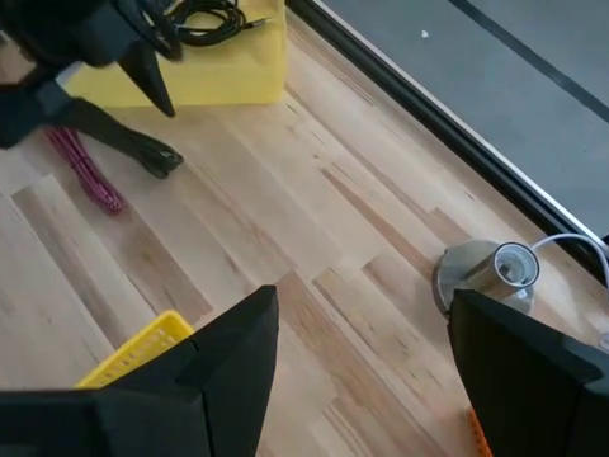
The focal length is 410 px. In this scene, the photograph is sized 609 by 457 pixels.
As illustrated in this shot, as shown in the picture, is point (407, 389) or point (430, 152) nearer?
point (407, 389)

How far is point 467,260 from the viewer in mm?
416

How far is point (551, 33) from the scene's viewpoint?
186.7 cm

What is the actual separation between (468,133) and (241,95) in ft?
0.910

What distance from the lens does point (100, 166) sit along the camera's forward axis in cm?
46.6

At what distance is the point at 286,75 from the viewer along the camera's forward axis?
53.0cm

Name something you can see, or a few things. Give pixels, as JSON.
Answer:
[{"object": "coiled black cable", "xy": [202, 19]}]

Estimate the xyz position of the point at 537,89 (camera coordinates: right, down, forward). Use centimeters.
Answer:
(100.5, -60.0, 171.2)

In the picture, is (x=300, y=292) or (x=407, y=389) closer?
(x=407, y=389)

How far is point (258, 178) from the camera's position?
1.528 feet

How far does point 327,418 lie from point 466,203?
272 millimetres

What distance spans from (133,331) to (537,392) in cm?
38.8

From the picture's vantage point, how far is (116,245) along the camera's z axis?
1.404 feet

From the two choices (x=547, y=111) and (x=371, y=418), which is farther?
(x=547, y=111)

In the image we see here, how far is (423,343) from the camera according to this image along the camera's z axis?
393 mm

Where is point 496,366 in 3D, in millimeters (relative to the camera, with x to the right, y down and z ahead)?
(37, 27, 77)

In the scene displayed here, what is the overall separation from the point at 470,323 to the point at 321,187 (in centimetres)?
38.1

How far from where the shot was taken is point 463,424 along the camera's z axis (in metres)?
0.362
